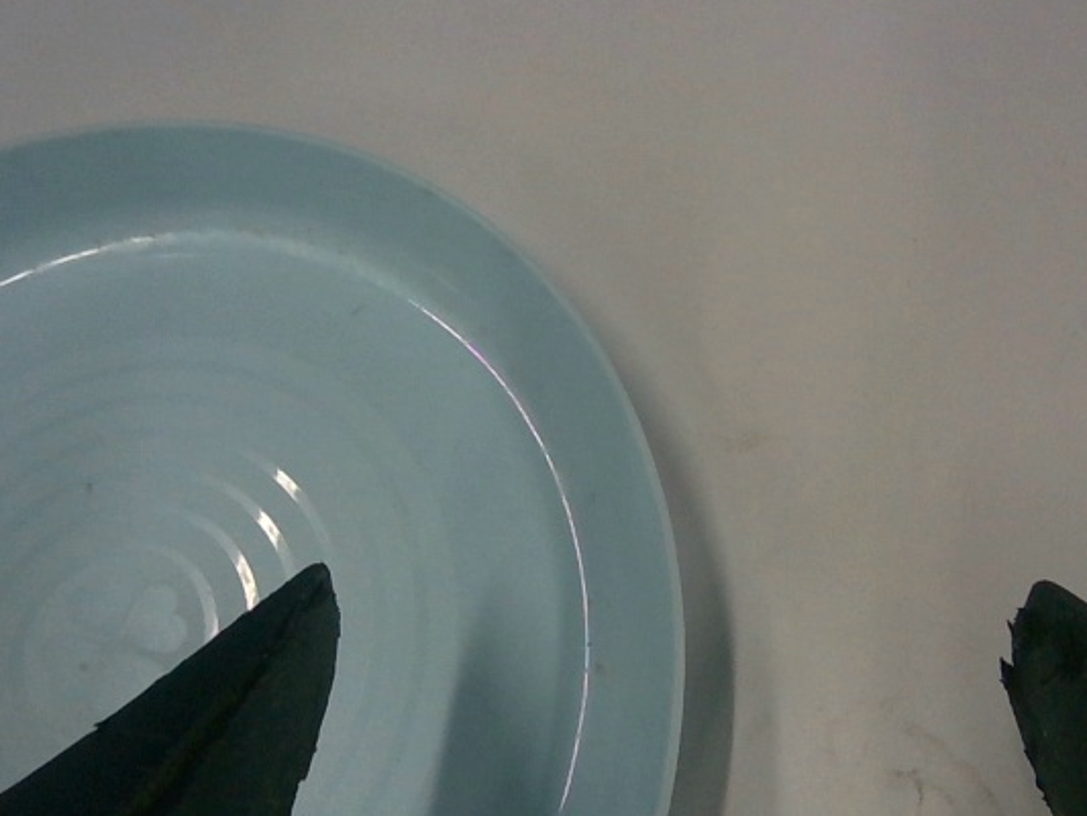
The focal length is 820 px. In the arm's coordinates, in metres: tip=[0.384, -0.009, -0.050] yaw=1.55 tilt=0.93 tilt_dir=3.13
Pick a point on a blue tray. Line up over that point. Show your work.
Blue tray: at (243, 519)
Spot straight below the gripper: (662, 625)
Error right in the picture ≈ -0.069 m
Error up in the picture ≈ 0.018 m
Picture right, in the arm's axes = (cos(yaw), sin(yaw)) = (cos(1.55), sin(1.55)) = (0.021, 1.000)
Picture up, in the arm's axes = (-sin(yaw), cos(yaw)) = (-1.000, 0.021)
Move = error right * picture right + error up * picture up = -0.069 * (0.021, 1.000) + 0.018 * (-1.000, 0.021) = (-0.019, -0.069) m
Target = tip + move = (0.384, -0.009) + (-0.019, -0.069) = (0.365, -0.078) m
Distance to move = sqrt((-0.019)^2 + (-0.069)^2) = 0.072 m
Lined up to begin with (within 0.02 m)? 0.072 >= 0.02, so no
